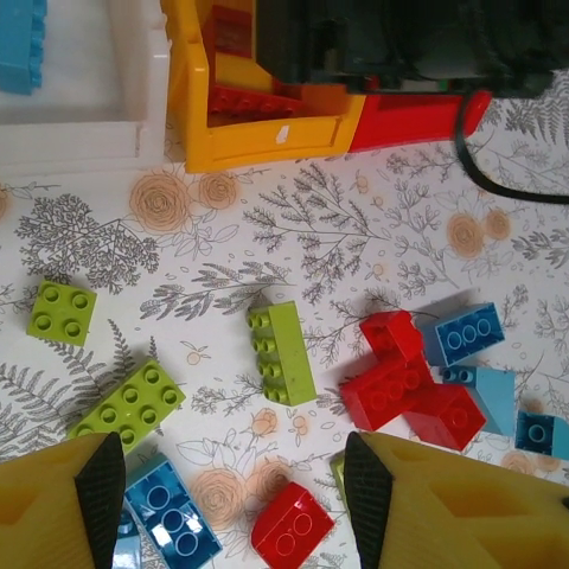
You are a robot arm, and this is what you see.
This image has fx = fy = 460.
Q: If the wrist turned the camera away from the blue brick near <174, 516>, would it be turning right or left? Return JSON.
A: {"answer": "right"}
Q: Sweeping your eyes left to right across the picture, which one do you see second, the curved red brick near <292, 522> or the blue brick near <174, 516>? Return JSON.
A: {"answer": "the curved red brick"}
